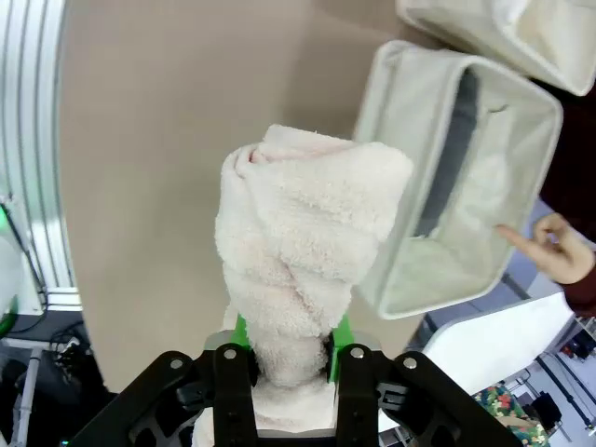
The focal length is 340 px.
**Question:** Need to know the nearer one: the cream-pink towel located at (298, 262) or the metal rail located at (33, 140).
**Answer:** cream-pink towel

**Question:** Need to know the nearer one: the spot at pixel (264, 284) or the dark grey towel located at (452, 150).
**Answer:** spot at pixel (264, 284)

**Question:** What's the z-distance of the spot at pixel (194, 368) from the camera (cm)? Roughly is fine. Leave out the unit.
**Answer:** 10

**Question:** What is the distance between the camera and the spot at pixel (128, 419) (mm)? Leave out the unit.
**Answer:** 74

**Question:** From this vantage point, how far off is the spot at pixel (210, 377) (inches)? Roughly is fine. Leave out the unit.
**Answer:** 4

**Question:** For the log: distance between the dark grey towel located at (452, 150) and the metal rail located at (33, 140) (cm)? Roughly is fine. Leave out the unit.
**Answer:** 54

